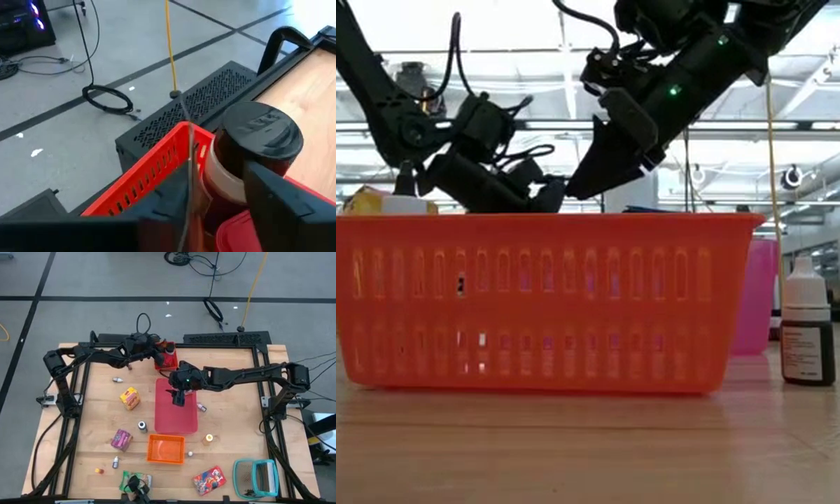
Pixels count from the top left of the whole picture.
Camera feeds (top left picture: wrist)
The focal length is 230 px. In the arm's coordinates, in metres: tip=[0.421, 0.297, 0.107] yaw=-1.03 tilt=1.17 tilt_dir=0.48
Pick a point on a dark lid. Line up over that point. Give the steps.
Dark lid: at (260, 136)
Where the gripper would land: (216, 167)
Error right in the image ~ 0.020 m
Error up in the image ~ 0.009 m
Image right, in the arm's axes = (cos(yaw), sin(yaw)) = (cos(-1.03), sin(-1.03)) = (0.515, -0.857)
Image up, in the arm's axes = (-sin(yaw), cos(yaw)) = (0.857, 0.515)
Move = error right * image right + error up * image up = 0.020 * (0.515, -0.857) + 0.009 * (0.857, 0.515) = (0.018, -0.013) m
Target = tip + move = (0.421, 0.297) + (0.018, -0.013) = (0.439, 0.284) m
Length of the move = sqrt(0.018**2 + (-0.013)**2) = 0.022 m
Lined up already (within 0.02 m)? 0.022 >= 0.02, so no
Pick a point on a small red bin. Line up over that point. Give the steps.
Small red bin: at (153, 173)
Where the gripper would land: (216, 167)
Error right in the image ~ -0.035 m
Error up in the image ~ 0.034 m, after correcting for the viewing angle (in raw pixels, the point is below the landing spot)
Image right, in the arm's axes = (cos(yaw), sin(yaw)) = (cos(-1.03), sin(-1.03)) = (0.515, -0.857)
Image up, in the arm's axes = (-sin(yaw), cos(yaw)) = (0.857, 0.515)
Move = error right * image right + error up * image up = -0.035 * (0.515, -0.857) + 0.034 * (0.857, 0.515) = (0.011, 0.048) m
Target = tip + move = (0.421, 0.297) + (0.011, 0.048) = (0.432, 0.345) m
Length of the move = sqrt(0.011**2 + 0.048**2) = 0.049 m
Lined up already (within 0.02 m)? 0.049 >= 0.02, so no
